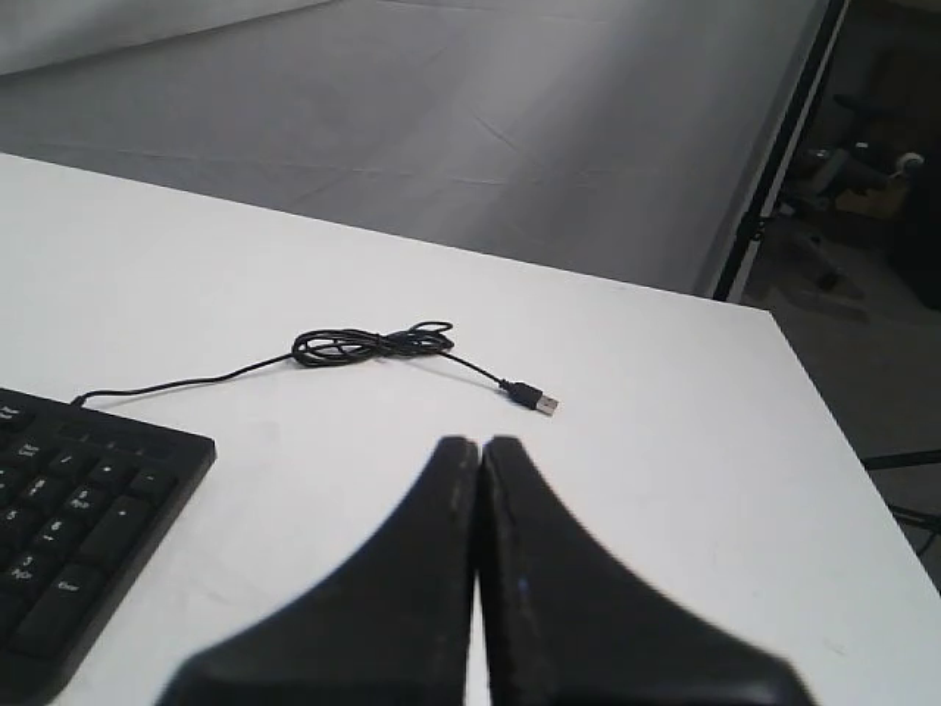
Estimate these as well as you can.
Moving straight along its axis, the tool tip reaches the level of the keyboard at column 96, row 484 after 18.7 centimetres.
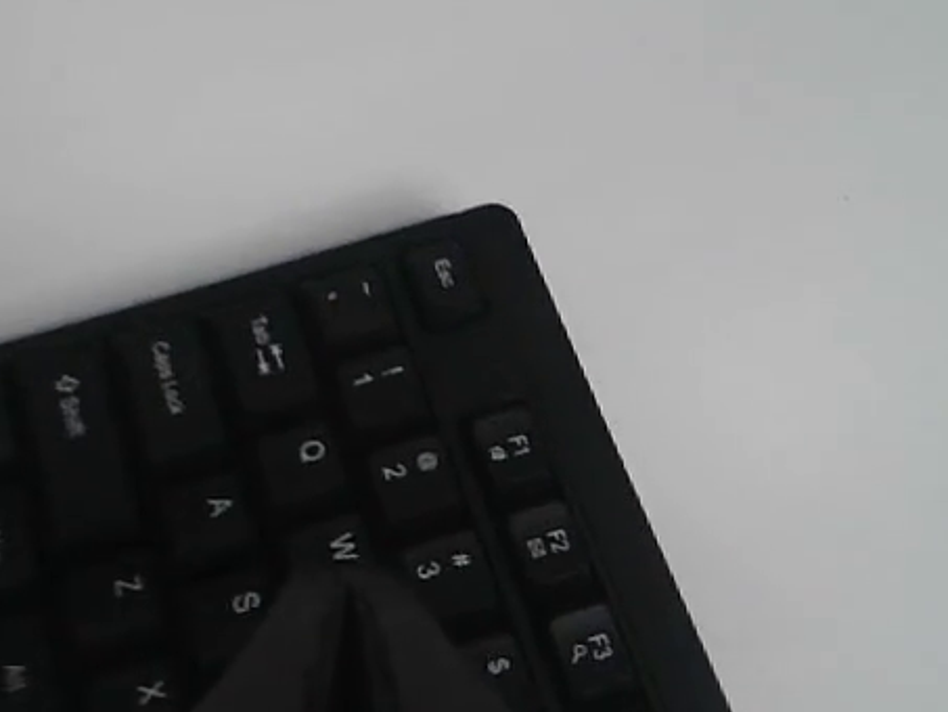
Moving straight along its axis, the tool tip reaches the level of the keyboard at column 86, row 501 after 7.0 centimetres.
